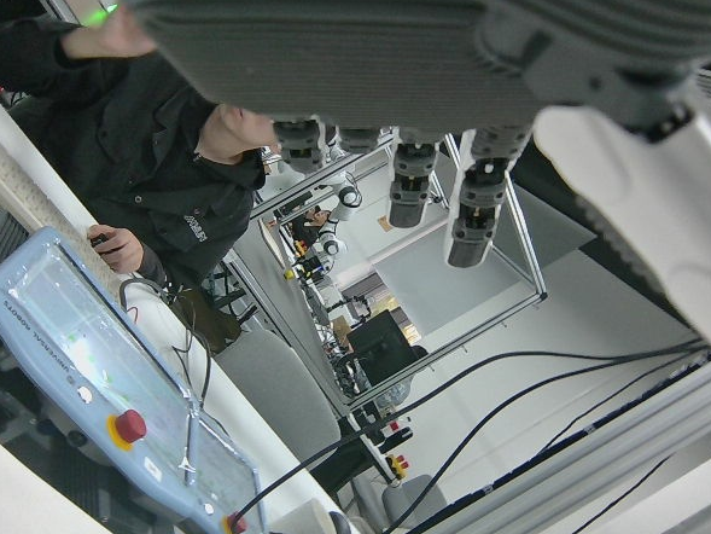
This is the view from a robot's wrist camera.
- 3D dist the point at <249, 425> to the point at <415, 170>: 97 cm
- the point at <157, 0> depth from viewpoint: 7 cm
- camera-nearest of the point at <233, 62> and the point at <186, 483>: The point at <233, 62>
- distance the point at <431, 52> to the point at <42, 34>: 112 cm
- range to the point at <249, 425>: 110 cm
- real distance the point at <186, 483> to the point at <233, 62>: 57 cm
- farthest of the point at <42, 34> and the point at <415, 170>: The point at <42, 34>
